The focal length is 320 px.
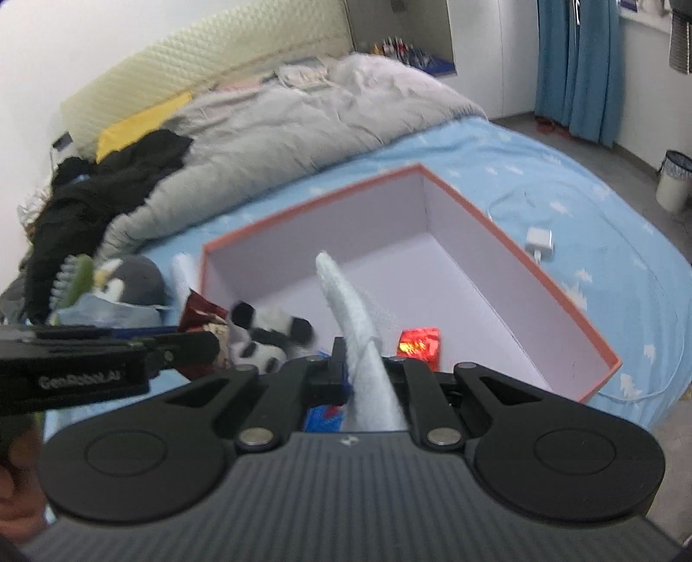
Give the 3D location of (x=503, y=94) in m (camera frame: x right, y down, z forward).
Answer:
(0.962, -1.099, 1.663)

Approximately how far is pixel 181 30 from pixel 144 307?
172.2 cm

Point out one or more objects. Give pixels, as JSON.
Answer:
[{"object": "white textured cloth", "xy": [361, 346]}]

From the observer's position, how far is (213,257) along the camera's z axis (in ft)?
1.264

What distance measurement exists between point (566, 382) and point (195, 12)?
6.953 feet

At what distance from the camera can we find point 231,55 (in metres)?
1.412

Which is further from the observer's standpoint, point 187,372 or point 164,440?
point 187,372

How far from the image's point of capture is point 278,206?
0.604 m

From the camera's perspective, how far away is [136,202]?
0.597 metres

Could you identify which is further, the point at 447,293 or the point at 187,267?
the point at 187,267

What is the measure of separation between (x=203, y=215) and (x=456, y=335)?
540mm

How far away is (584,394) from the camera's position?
15.9cm

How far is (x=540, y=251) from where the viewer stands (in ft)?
1.295

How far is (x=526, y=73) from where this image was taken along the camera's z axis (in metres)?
1.595

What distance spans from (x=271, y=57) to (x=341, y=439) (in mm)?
1936

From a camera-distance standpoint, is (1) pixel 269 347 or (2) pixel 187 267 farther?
(2) pixel 187 267

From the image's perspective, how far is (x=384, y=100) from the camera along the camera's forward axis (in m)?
0.806

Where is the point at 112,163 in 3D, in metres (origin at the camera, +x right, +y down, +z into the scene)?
(-0.814, -0.353, 0.826)
